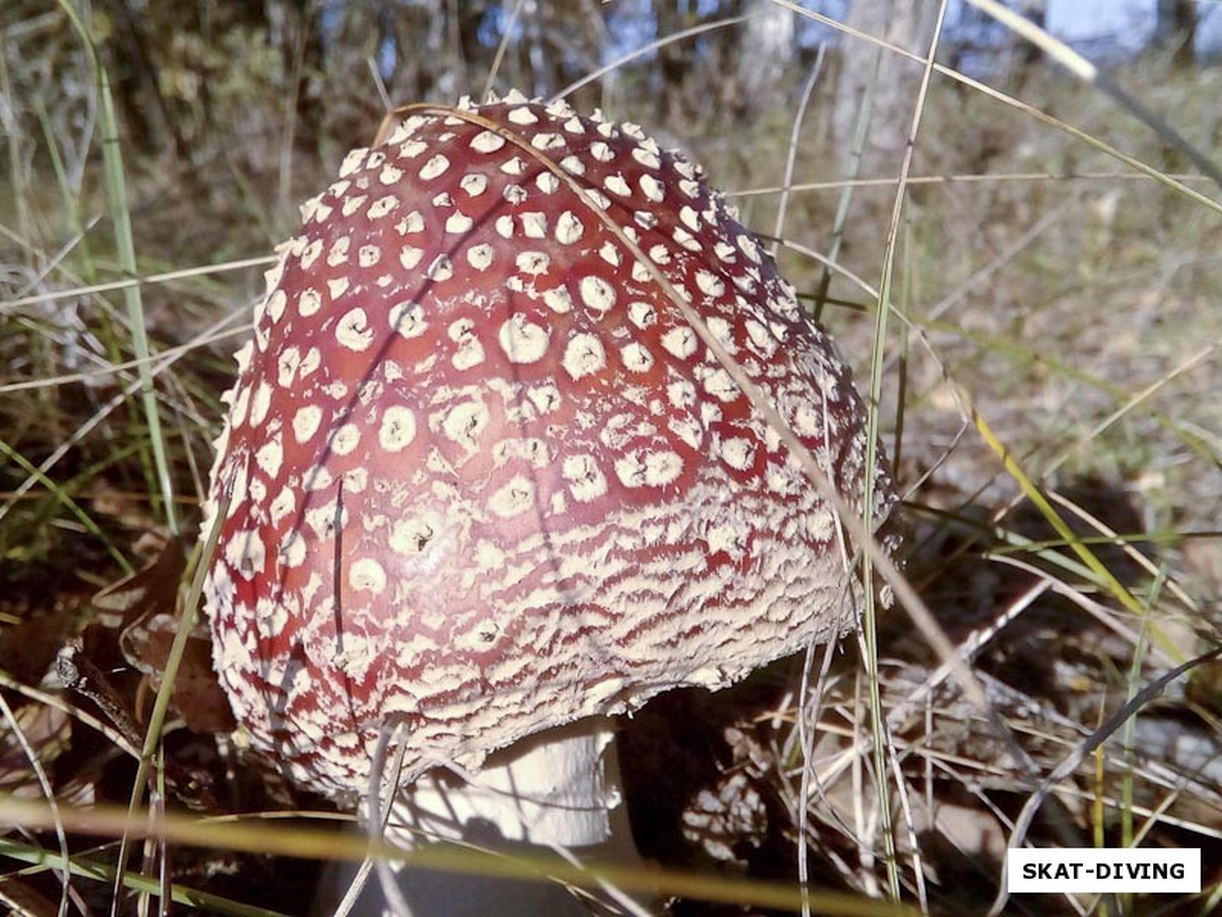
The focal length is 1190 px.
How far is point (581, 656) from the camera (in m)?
0.133
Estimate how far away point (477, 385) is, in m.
0.135
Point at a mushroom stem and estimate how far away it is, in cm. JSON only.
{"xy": [523, 793], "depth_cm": 16.2}
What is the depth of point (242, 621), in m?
0.144
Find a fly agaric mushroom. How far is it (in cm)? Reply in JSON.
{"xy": [515, 454], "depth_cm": 13.3}
